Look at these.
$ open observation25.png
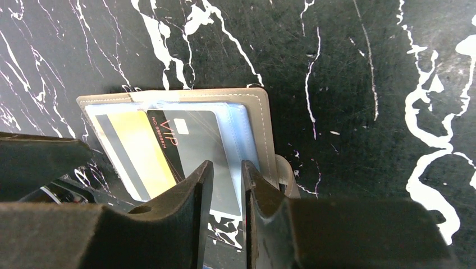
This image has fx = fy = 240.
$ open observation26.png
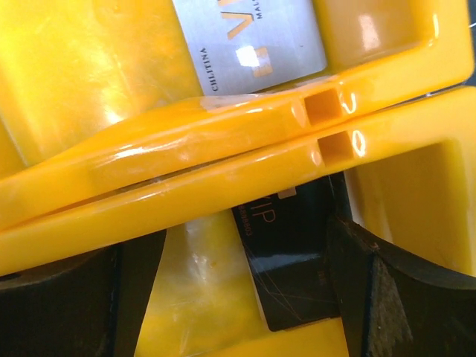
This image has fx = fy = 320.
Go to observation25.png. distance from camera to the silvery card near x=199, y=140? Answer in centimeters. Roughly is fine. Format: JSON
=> {"answer_cm": 16}
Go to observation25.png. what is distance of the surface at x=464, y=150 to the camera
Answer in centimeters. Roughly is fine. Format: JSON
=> {"answer_cm": 10}
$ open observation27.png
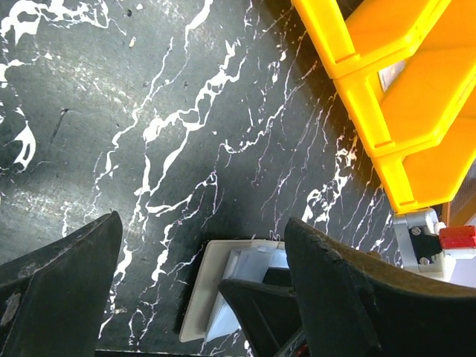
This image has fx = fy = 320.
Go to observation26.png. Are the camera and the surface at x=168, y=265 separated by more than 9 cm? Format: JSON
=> {"answer": true}
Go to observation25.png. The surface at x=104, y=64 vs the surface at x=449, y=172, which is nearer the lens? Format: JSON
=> {"answer": "surface at x=449, y=172"}
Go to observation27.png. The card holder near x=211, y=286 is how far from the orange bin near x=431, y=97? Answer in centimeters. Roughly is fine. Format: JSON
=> {"answer_cm": 32}
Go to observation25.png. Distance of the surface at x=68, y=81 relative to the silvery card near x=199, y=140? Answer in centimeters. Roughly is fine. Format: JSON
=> {"answer_cm": 14}
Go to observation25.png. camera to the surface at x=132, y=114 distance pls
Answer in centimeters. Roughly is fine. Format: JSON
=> {"answer_cm": 17}
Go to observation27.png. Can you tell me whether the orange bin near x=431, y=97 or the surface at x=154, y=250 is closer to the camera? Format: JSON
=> {"answer": "surface at x=154, y=250"}
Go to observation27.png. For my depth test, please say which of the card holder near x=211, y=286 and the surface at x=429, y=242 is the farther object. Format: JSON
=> {"answer": "card holder near x=211, y=286"}
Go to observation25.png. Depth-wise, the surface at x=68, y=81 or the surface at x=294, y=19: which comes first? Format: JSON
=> {"answer": "surface at x=294, y=19"}
